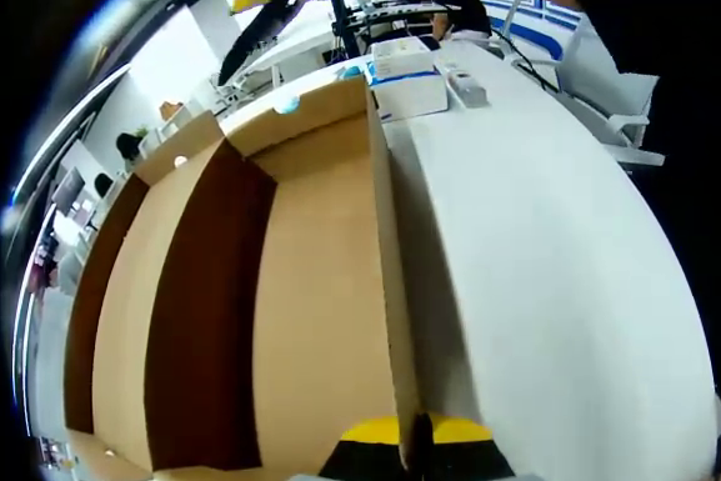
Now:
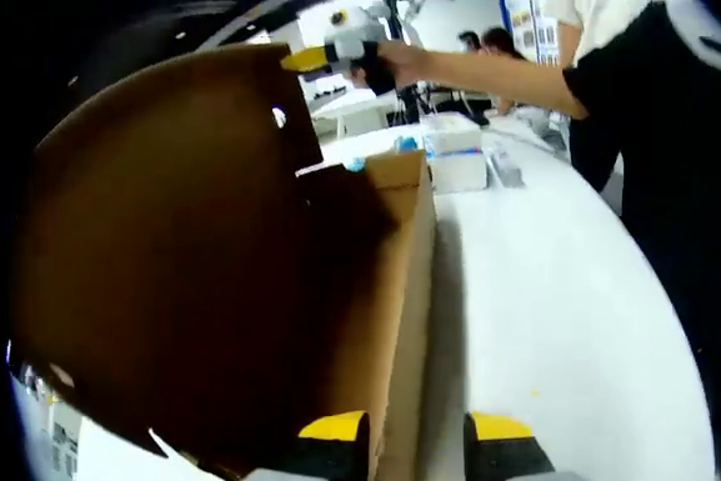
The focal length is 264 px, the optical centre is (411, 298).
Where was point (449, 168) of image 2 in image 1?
[402, 92]
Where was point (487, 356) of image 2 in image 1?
[477, 302]
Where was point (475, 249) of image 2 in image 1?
[443, 178]
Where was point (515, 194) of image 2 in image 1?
[479, 113]
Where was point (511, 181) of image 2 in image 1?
[474, 101]
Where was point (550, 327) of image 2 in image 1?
[541, 262]
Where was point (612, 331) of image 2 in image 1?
[607, 263]
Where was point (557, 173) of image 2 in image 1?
[523, 91]
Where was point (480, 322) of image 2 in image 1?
[463, 263]
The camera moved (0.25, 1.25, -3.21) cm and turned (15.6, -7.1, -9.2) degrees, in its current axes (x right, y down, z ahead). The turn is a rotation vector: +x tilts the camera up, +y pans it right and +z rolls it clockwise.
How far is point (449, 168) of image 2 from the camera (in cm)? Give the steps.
In image 1: (402, 92)
Lens distortion: too large to triangulate
Depth: about 31.5 cm
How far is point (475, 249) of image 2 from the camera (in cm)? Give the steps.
In image 1: (443, 178)
Lens distortion: too large to triangulate
Depth: about 26.3 cm
